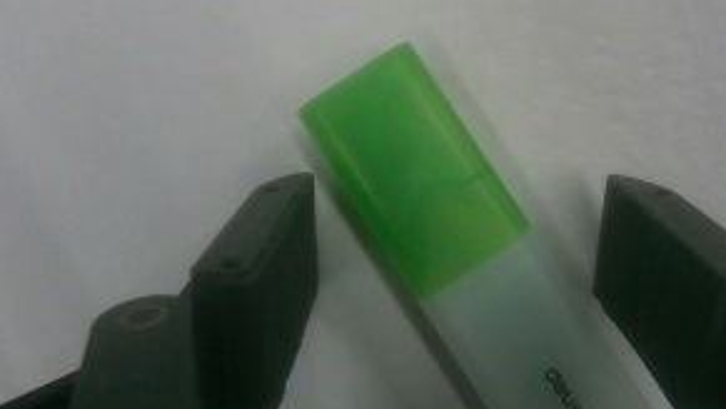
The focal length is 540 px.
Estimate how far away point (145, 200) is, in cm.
10.9
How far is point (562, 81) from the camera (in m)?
0.112
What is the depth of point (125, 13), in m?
0.110
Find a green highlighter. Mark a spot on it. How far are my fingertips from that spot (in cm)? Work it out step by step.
Where the fingertips would meet: pixel (450, 206), depth: about 11.2 cm
Green highlighter: pixel (437, 208), depth: about 9.3 cm
Ahead = object depth - fingertip depth = 9.3 - 11.2 = -1.9 cm
Right of the fingertips: about -0.4 cm
Down from the fingertips: about -0.1 cm
Distance = sqrt(ahead^2 + right^2 + down^2) = sqrt((-1.9)^2 + (-0.4)^2 + (-0.1)^2) = 1.9 cm
